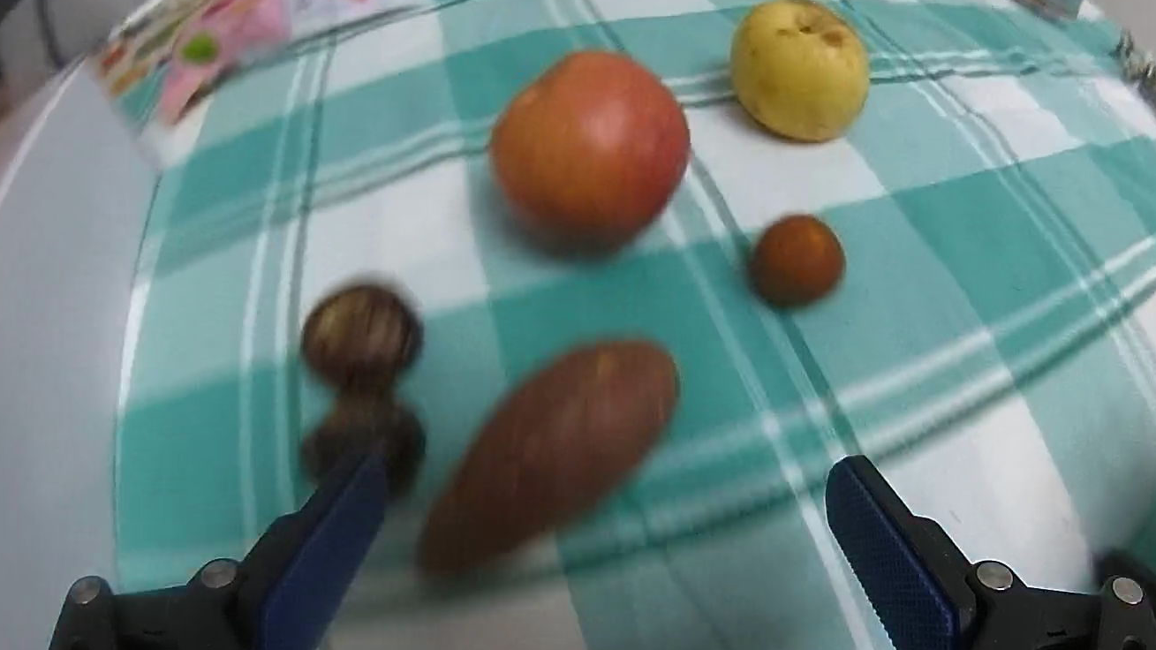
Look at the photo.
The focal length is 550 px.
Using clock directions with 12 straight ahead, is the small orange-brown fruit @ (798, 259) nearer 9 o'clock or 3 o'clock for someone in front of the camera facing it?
9 o'clock.
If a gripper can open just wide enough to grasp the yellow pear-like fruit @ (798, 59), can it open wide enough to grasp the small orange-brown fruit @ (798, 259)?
Yes.
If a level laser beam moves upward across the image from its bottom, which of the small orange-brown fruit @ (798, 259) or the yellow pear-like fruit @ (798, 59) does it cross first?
The small orange-brown fruit.
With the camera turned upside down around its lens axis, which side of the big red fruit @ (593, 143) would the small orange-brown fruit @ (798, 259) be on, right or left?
Left.
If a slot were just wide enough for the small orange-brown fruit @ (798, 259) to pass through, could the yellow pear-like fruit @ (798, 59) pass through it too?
No.
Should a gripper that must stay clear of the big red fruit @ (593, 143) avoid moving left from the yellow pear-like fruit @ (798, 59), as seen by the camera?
Yes.
